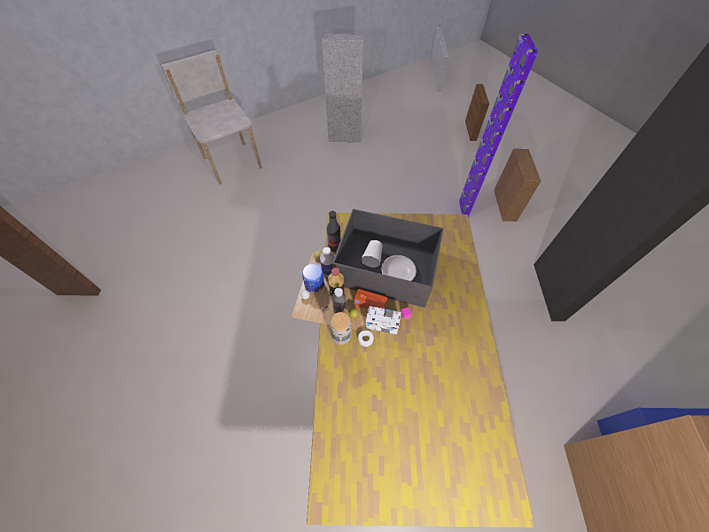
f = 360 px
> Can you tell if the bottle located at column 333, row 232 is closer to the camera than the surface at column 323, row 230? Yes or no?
yes
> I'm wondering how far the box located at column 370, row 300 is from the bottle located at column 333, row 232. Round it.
0.3 m
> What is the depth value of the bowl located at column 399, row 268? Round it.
1.6 m
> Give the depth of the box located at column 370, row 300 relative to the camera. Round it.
1.5 m
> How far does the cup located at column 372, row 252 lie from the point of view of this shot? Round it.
1.5 m
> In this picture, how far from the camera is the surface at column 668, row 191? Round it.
1.5 m
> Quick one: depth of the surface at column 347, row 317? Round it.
1.3 m
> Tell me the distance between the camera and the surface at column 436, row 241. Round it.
1.6 m
